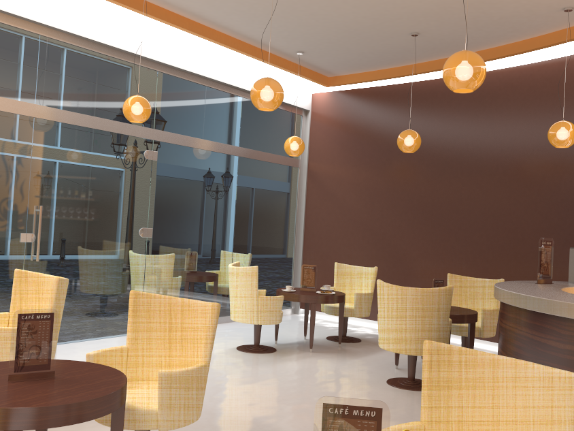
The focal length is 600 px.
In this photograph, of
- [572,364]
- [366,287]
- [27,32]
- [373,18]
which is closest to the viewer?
[572,364]

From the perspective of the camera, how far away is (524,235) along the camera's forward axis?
7.82 metres

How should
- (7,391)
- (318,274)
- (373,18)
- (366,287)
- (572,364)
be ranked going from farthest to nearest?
(318,274)
(366,287)
(373,18)
(572,364)
(7,391)

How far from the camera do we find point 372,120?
379 inches

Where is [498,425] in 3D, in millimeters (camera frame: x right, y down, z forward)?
(875, 868, 2506)

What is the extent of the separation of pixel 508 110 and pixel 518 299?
14.7 ft

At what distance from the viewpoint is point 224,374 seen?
5.92 meters

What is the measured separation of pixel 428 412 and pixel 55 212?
5317 mm

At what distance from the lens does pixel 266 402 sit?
509cm

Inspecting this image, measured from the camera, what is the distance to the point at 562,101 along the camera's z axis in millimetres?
7499

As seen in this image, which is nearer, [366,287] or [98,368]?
[98,368]

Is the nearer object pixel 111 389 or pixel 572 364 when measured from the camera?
pixel 111 389

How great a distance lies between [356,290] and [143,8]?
181 inches

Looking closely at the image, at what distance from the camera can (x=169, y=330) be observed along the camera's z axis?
151 inches

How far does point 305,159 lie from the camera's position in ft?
34.0

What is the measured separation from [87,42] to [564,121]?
5.39m

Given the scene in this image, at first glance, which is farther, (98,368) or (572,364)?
(572,364)

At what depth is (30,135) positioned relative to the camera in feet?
21.3

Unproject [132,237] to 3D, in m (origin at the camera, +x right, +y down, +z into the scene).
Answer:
(-1.95, 0.28, 7.60)

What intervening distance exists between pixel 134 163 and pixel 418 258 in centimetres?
431

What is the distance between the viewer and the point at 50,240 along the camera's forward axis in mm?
6714

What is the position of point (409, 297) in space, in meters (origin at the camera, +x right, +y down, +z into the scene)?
(1.14, 0.76, 5.62)

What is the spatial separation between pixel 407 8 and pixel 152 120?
3.43 meters
